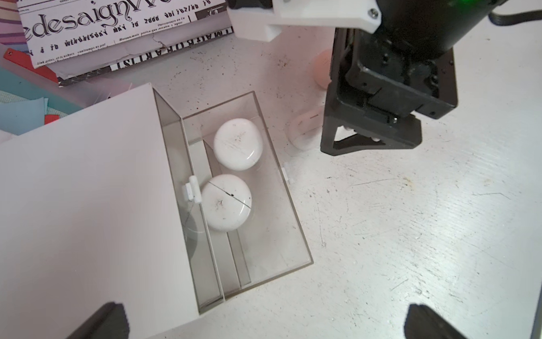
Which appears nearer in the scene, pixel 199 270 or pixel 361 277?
pixel 199 270

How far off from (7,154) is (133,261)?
0.132m

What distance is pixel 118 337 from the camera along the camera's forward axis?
0.289 feet

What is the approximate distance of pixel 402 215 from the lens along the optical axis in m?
0.288

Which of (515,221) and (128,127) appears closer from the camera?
(128,127)

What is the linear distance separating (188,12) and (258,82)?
0.381 ft

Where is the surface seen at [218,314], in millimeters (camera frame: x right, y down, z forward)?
(-55, 143, 287)

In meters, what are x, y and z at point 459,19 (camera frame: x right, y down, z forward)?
(0.098, -0.072, 0.136)

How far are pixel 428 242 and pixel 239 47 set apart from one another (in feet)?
1.067

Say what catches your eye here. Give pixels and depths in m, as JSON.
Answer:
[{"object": "white drawer cabinet", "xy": [59, 203], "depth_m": 0.186}]

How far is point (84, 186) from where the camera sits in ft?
0.612

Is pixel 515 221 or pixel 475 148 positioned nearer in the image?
pixel 515 221

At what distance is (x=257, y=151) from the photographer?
254 millimetres

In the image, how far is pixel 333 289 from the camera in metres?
0.277

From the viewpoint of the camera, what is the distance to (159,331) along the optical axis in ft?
0.508

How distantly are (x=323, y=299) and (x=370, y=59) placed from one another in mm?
223

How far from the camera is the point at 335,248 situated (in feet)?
0.945

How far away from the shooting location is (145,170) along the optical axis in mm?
183
